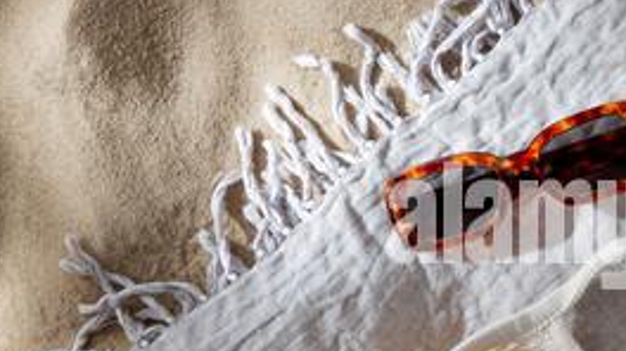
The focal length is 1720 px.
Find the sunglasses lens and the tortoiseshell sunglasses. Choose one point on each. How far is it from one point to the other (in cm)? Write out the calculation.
Sunglasses lens: pixel (446, 205), depth ~ 92.1 cm
Tortoiseshell sunglasses: pixel (541, 162), depth ~ 92.2 cm
Gap across the image ~ 5.6 cm
Depth gap = 92.2 - 92.1 = 0.1 cm
Distance = sqrt(gap across the image**2 + depth gap**2) = sqrt(5.6**2 + 0.1**2) = 5.6 cm
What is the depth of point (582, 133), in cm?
91.9
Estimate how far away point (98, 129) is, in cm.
94.6
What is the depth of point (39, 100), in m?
0.947
